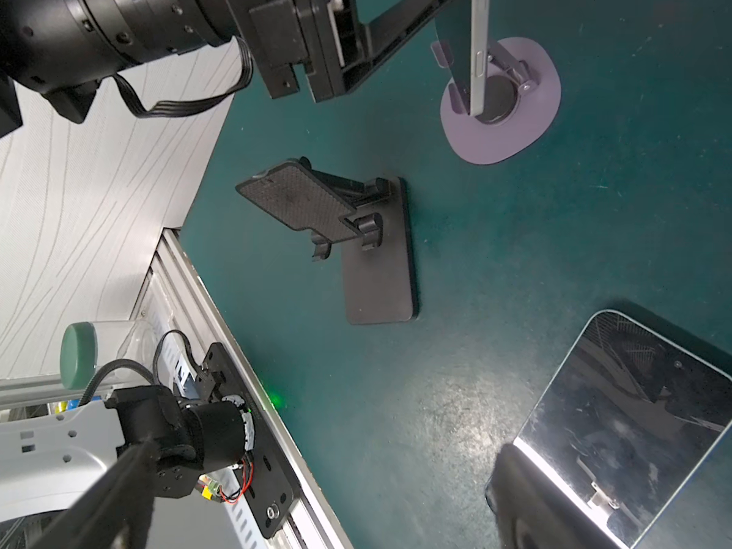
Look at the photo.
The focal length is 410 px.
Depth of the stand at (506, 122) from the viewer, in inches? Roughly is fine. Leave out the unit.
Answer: 12
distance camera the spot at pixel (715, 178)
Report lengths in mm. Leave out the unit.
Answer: 233
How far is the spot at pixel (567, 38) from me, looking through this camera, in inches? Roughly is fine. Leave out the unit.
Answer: 11
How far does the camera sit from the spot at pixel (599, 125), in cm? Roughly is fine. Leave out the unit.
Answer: 27
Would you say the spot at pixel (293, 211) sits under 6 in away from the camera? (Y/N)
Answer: N
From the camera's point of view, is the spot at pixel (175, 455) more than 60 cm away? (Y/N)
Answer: N
